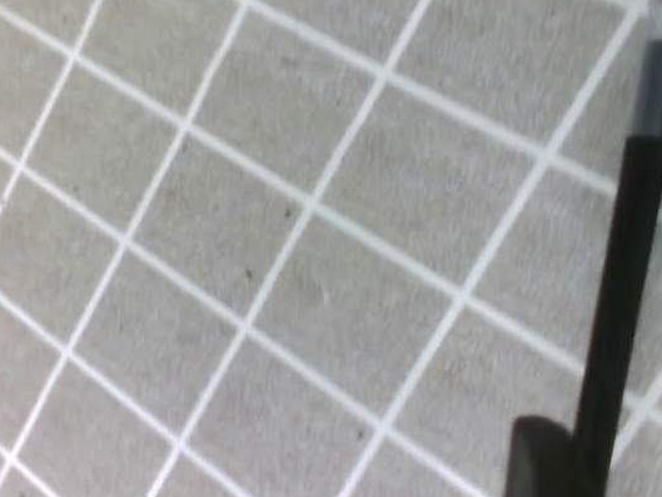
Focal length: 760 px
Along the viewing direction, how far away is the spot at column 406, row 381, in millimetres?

Close to 212 millimetres.

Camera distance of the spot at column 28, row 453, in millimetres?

251 millimetres.

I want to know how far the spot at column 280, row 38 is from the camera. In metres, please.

It's roughly 0.24 metres from the lens.

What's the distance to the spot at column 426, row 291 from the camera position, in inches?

The depth is 8 inches.

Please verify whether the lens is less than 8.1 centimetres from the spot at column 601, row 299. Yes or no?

No.

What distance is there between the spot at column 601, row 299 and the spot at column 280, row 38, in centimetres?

Approximately 12 centimetres.

